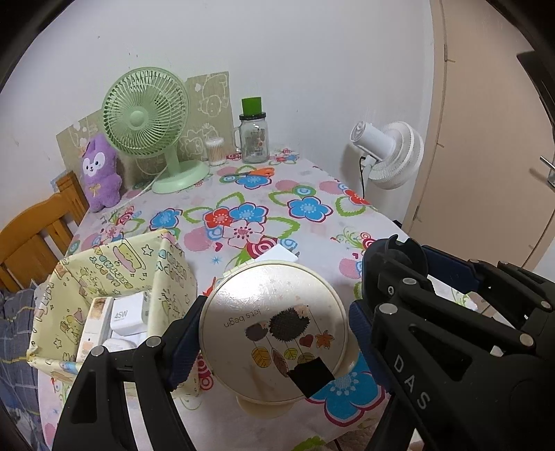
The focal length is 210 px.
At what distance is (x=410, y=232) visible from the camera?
1263 millimetres

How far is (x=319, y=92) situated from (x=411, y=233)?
3.602ft

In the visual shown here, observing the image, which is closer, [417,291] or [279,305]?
[417,291]

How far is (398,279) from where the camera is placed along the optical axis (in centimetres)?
9.6

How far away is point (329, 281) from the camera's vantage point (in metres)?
0.267

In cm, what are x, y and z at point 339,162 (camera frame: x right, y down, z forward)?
(25.5, -34.4, 84.6)

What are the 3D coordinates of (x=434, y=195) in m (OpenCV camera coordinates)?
(0.911, -0.278, 0.989)

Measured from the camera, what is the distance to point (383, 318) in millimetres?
65

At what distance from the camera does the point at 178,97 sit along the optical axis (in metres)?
0.318

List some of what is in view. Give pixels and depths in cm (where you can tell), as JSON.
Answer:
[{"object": "cotton swab tub", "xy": [216, 152], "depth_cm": 55.5}, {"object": "purple plush", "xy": [99, 173]}, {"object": "round cream mirror", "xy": [274, 330]}, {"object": "wooden chair", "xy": [31, 236]}, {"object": "glass jar", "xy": [255, 139]}, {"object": "green desk fan", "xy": [149, 118], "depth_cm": 31.5}]

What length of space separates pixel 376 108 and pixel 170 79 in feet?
2.681

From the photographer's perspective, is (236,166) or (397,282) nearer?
(397,282)

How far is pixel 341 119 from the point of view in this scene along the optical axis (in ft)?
2.343

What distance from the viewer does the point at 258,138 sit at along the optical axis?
20.41 inches

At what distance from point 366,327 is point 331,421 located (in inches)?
5.74

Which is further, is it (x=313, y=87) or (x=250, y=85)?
(x=313, y=87)

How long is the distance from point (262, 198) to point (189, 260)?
0.634 ft

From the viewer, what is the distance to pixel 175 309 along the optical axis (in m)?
0.169
